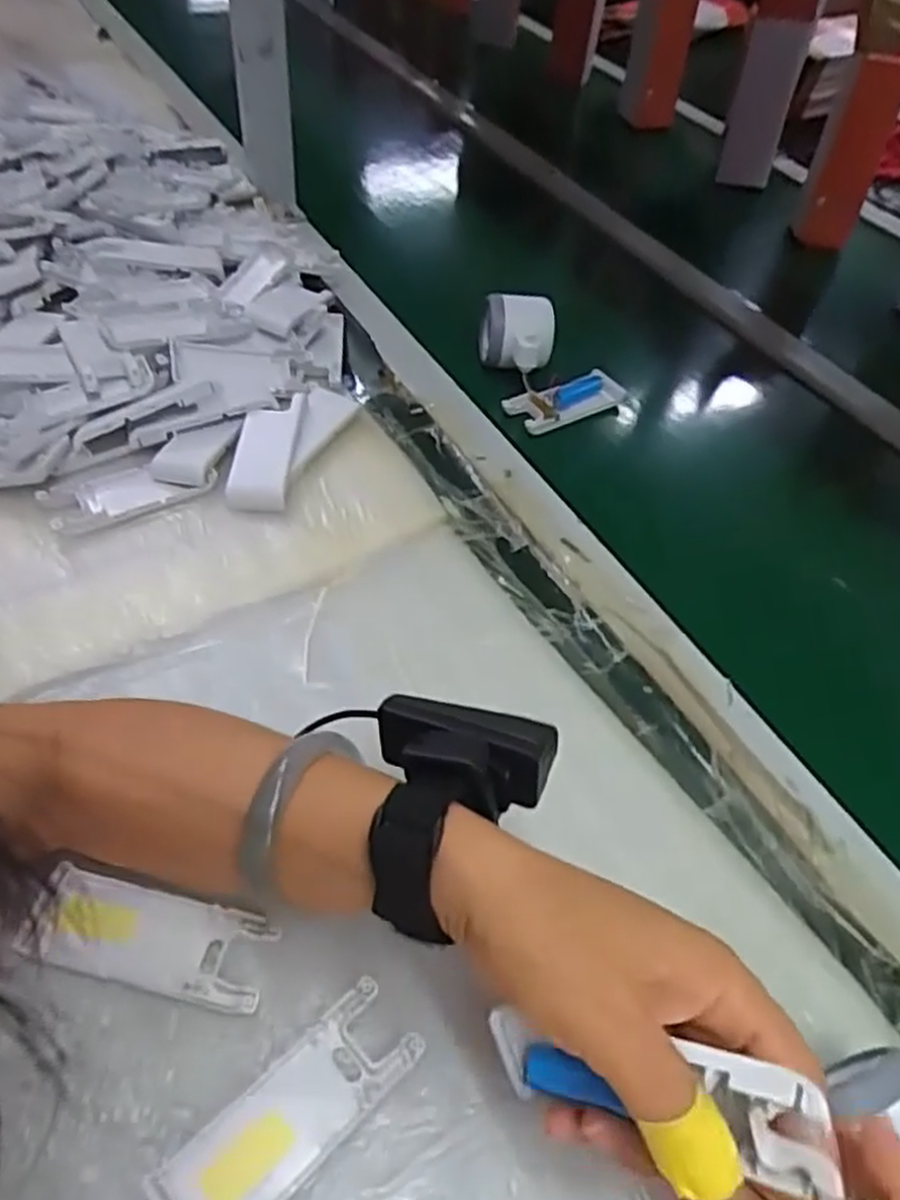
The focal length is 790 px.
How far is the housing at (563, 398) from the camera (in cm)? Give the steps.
Opposite edges: (509, 416), (612, 379)
Real size ≈ 8.9 cm
Size in pixels = √((612 - 509)² + (416 - 379)²) = 109 px
Distance from the camera = focal length × real size / size in pixels = 790 × 8.9 / 109 = 64.5 cm
